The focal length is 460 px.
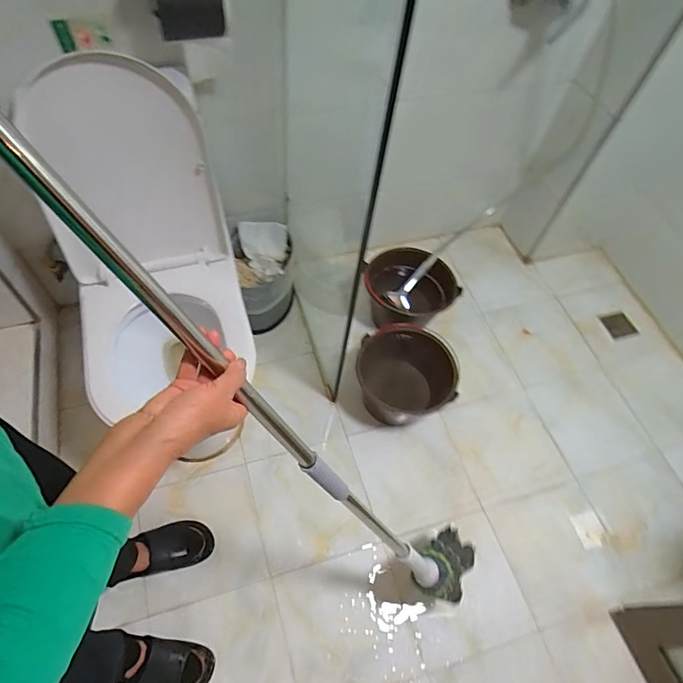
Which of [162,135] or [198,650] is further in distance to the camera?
[198,650]

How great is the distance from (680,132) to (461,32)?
27.63 inches

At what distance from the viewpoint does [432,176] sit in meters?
1.706

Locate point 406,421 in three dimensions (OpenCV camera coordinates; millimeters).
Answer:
(190, 238, 1368)

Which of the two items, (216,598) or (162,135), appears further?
(216,598)

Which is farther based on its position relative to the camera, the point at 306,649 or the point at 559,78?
the point at 559,78

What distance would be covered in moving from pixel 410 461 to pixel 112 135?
1086mm

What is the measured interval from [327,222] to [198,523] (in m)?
0.942

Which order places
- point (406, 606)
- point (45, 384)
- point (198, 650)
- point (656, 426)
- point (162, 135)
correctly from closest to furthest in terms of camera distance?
point (162, 135) < point (198, 650) < point (406, 606) < point (45, 384) < point (656, 426)

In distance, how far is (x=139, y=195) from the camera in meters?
1.004

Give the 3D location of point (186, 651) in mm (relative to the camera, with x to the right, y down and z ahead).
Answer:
(-349, 698, 1006)

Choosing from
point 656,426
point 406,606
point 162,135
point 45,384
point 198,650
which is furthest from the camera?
point 656,426

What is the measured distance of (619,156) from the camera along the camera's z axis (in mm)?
1490

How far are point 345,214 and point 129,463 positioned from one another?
121.4cm

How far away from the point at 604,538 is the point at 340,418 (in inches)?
30.41

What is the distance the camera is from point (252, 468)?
126.8 centimetres

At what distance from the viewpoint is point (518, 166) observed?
1640mm

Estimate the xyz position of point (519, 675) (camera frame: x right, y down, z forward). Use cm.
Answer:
(41.3, 78.0, 107.9)

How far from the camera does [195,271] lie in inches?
43.00

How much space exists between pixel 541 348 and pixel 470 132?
2.454 ft

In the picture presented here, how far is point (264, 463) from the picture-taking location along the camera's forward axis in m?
1.275

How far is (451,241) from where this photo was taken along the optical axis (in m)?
1.718

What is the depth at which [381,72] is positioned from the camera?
45.12 inches
